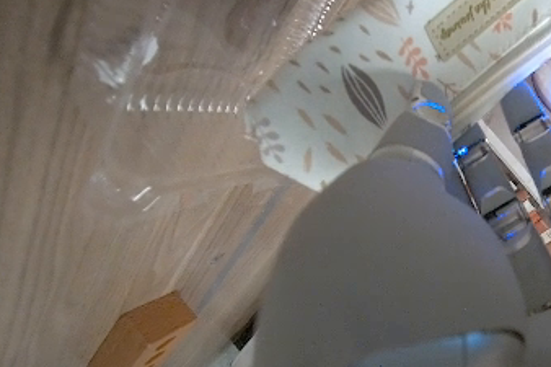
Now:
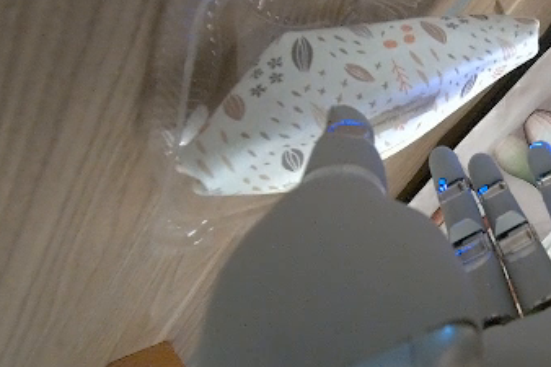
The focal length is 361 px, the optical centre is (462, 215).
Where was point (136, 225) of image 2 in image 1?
[125, 194]
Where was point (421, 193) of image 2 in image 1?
hidden
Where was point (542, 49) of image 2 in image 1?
out of view
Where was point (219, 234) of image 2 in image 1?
[214, 193]
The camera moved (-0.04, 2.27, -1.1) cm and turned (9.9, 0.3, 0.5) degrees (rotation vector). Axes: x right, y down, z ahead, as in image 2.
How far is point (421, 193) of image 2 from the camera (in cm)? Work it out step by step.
In image 1: hidden, so can't triangulate
Depth ≈ 56.7 cm
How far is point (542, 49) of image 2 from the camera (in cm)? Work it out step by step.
In image 1: out of view, so can't triangulate
Depth ≈ 51.9 cm
